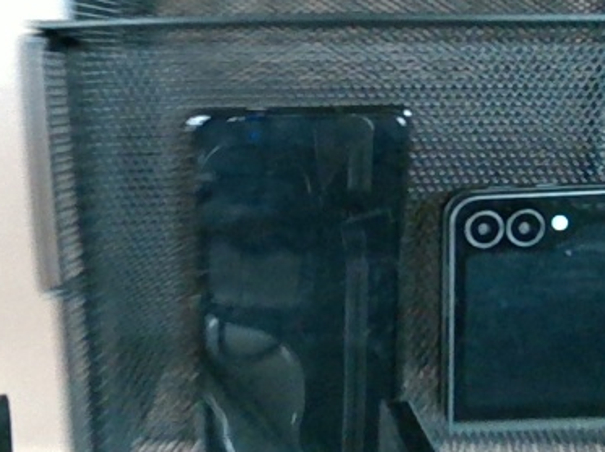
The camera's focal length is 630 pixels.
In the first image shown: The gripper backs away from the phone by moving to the left.
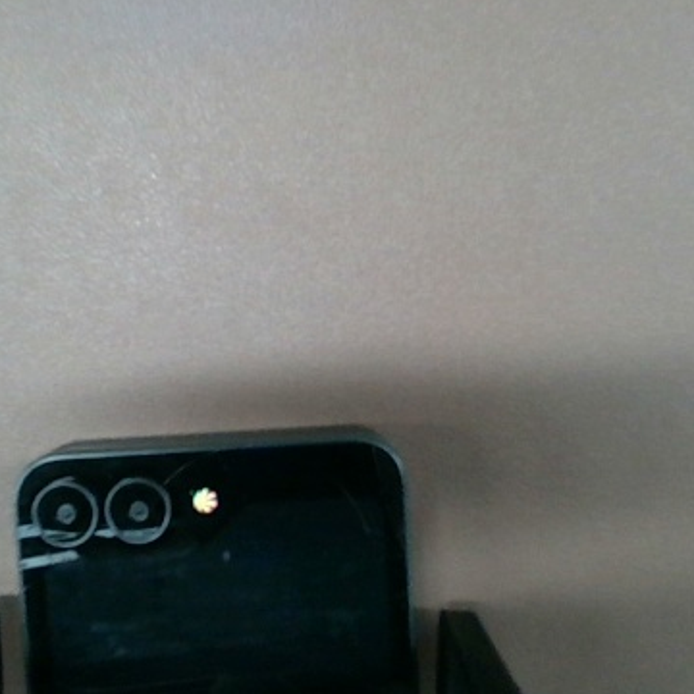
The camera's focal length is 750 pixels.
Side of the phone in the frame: left.
